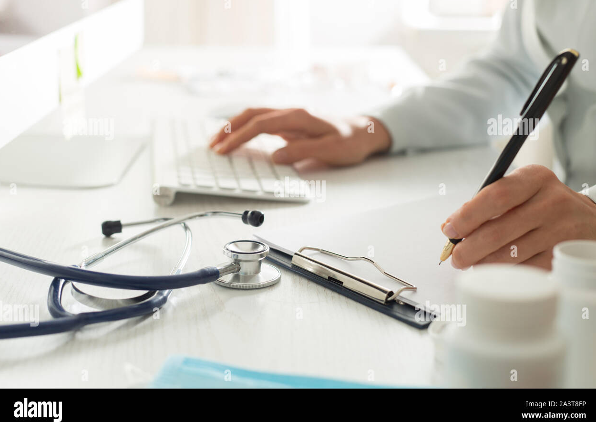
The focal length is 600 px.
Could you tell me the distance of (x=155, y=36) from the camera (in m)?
2.80

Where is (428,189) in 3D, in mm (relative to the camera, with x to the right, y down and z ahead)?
(161, -26, 731)

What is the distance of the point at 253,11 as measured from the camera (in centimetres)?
274

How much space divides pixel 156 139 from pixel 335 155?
26cm

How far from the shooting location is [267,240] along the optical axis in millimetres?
546

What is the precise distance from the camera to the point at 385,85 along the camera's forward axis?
4.29 feet

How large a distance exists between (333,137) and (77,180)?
34 cm

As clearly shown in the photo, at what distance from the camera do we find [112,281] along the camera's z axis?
40 cm

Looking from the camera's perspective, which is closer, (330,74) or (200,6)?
(330,74)

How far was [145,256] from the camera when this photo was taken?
0.53 metres

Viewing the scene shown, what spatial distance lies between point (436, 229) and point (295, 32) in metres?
2.41

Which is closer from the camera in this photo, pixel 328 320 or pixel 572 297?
pixel 572 297

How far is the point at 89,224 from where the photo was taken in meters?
0.61

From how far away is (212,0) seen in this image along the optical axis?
2.70 meters

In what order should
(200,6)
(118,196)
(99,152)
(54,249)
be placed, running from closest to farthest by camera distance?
(54,249) < (118,196) < (99,152) < (200,6)

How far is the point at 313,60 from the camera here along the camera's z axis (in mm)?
1595

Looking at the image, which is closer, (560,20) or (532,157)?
(560,20)

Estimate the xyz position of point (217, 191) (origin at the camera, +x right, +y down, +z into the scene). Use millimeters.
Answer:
(-92, -22, 677)

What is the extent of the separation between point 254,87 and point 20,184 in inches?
26.8

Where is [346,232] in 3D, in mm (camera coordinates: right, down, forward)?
(46, 21, 565)

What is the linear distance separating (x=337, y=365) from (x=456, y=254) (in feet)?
0.49

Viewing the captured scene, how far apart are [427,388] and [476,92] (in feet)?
2.36

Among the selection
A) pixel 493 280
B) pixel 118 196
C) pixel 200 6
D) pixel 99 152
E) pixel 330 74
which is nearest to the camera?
pixel 493 280
